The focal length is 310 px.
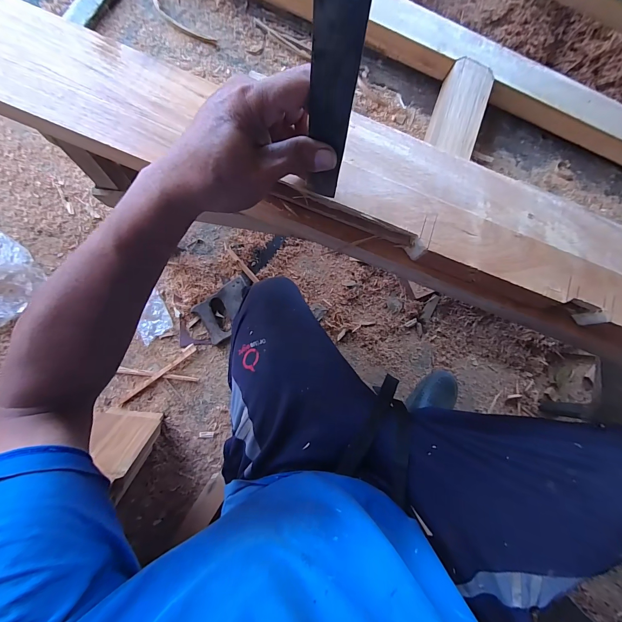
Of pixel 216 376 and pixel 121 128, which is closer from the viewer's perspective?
pixel 121 128

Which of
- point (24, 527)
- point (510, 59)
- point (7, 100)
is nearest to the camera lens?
point (24, 527)

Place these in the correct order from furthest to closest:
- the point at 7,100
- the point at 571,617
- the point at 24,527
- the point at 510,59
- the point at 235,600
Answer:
1. the point at 571,617
2. the point at 510,59
3. the point at 7,100
4. the point at 235,600
5. the point at 24,527

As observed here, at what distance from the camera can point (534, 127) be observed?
0.42m

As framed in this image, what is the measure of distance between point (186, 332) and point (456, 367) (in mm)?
719

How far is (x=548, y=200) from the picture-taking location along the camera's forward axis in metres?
0.32

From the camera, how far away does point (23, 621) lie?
175mm

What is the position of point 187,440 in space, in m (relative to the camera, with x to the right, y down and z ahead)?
(-0.298, 0.311, 0.742)

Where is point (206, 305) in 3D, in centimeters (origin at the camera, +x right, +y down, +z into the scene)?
(-25.9, -1.4, 76.5)

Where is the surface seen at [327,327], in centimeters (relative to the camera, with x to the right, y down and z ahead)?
(4.3, 4.3, 80.6)

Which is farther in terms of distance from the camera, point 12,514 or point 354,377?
point 354,377

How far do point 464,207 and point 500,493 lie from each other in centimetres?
36.6

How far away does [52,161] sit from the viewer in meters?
0.79

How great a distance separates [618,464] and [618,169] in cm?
38.3

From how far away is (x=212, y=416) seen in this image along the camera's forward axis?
2.483 ft

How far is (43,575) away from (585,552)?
525 millimetres

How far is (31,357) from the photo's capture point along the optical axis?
0.23 m

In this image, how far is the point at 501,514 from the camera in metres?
0.40

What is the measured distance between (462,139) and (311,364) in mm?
364

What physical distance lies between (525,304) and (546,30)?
771 millimetres

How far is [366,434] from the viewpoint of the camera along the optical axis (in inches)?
18.48

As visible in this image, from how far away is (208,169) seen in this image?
0.643 feet

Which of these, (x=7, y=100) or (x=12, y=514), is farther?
(x=7, y=100)
